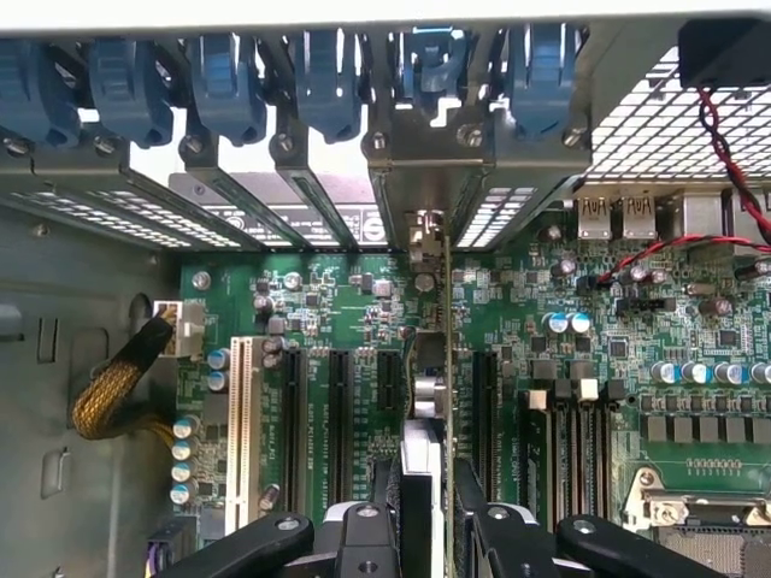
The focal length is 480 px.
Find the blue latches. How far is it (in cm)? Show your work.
Location: (327, 71)
Edges: (297, 89), (358, 83)
Size in pixels = √((358 - 297)² + (89 - 83)²) = 61 px
Real size ≈ 1.2 cm
Depth = focal length × real size / size in pixels = 480 × 1.2 / 61 = 9.4 cm
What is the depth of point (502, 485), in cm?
20.1
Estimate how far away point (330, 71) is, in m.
0.087
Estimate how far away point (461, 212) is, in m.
0.141
